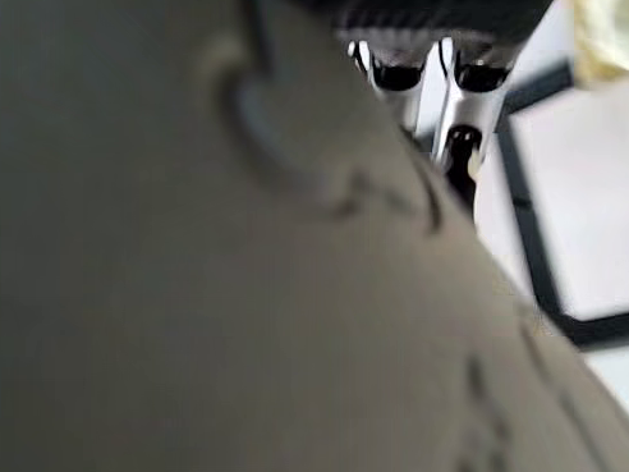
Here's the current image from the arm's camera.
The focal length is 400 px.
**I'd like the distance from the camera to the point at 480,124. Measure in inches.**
5.1 inches

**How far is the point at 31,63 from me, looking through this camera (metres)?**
0.036 metres

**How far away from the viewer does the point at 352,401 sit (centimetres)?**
3.7 centimetres

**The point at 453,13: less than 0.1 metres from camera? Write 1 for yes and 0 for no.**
1

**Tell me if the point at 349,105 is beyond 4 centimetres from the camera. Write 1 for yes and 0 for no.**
1

